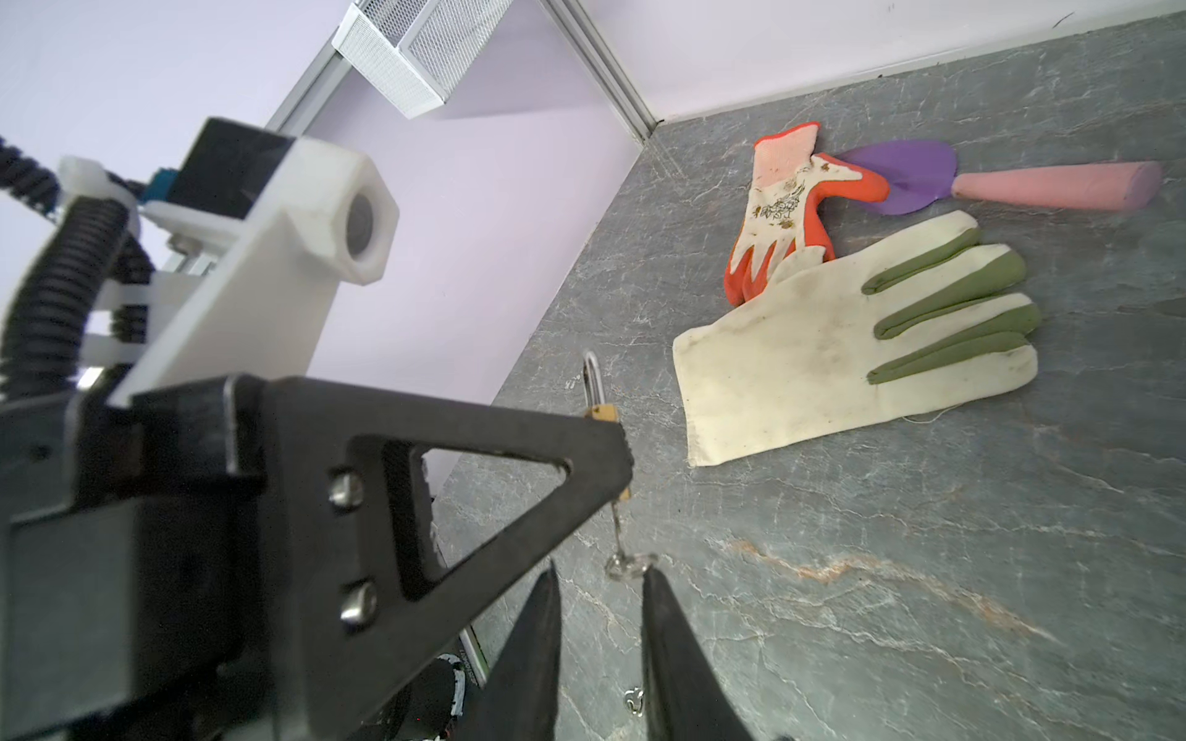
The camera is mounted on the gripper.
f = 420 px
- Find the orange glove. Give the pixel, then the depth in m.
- <783, 205>, 0.418 m
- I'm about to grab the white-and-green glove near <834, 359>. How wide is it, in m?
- 0.128 m
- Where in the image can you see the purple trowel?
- <912, 176>
